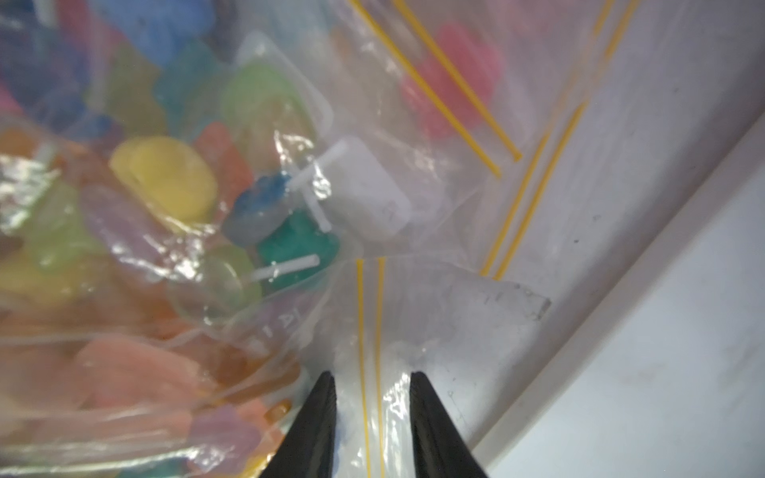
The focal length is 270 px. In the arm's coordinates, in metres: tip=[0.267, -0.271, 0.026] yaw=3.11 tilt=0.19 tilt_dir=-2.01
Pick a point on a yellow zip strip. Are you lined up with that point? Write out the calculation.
Yellow zip strip: pixel (543, 186)
Where the gripper would land: (376, 373)
Error right in the image ≈ 0.050 m
Error up in the image ≈ 0.065 m
Image right, in the arm's axes = (cos(yaw), sin(yaw)) = (cos(3.11), sin(3.11)) = (-1.000, 0.032)
Image up, in the arm's axes = (-sin(yaw), cos(yaw)) = (-0.032, -1.000)
Move = error right · image right + error up · image up = 0.050 · (-1.000, 0.032) + 0.065 · (-0.032, -1.000) = (-0.052, -0.063) m
New position = tip + move = (0.267, -0.271) + (-0.052, -0.063) = (0.215, -0.334) m
Distance to move = √((-0.052)² + (-0.063)²) = 0.082 m
Lined up (within 0.02 m)? 0.082 ≥ 0.02, so no
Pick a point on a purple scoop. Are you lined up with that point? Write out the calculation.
Purple scoop: pixel (123, 226)
Where the gripper would land: (376, 373)
Error right in the image ≈ -0.056 m
Error up in the image ≈ 0.061 m
Image right, in the arm's axes = (cos(yaw), sin(yaw)) = (cos(3.11), sin(3.11)) = (-1.000, 0.032)
Image up, in the arm's axes = (-sin(yaw), cos(yaw)) = (-0.032, -1.000)
Move = error right · image right + error up · image up = -0.056 · (-1.000, 0.032) + 0.061 · (-0.032, -1.000) = (0.054, -0.063) m
New position = tip + move = (0.267, -0.271) + (0.054, -0.063) = (0.321, -0.334) m
Distance to move = √(0.054² + (-0.063)²) = 0.083 m
Lined up (within 0.02 m)? 0.083 ≥ 0.02, so no
